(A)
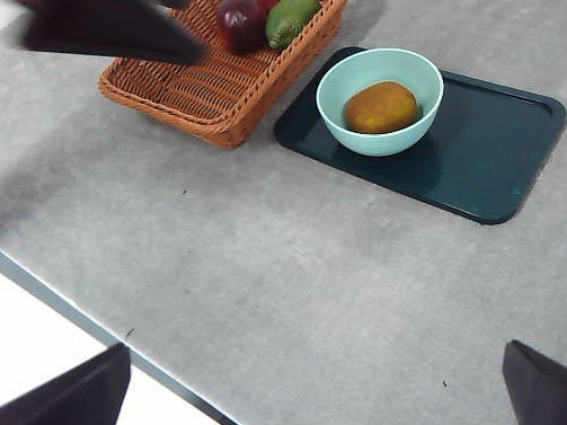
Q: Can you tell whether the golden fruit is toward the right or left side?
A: right
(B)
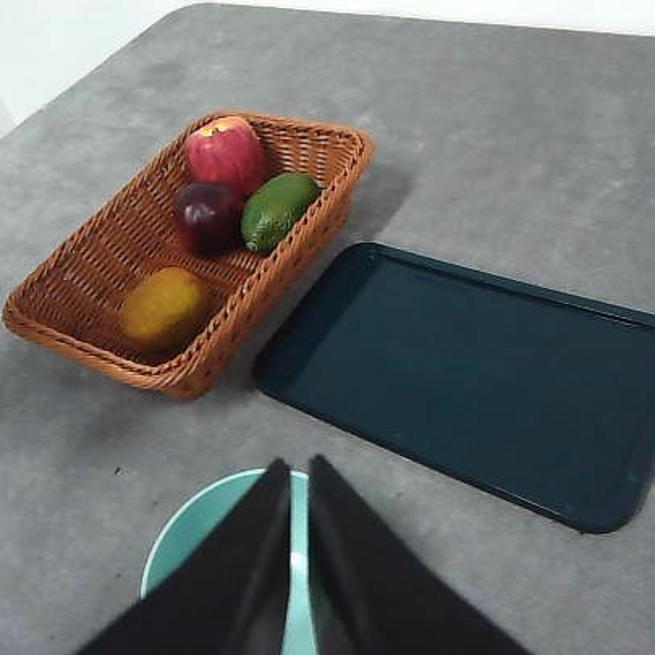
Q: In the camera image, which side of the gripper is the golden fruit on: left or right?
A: left
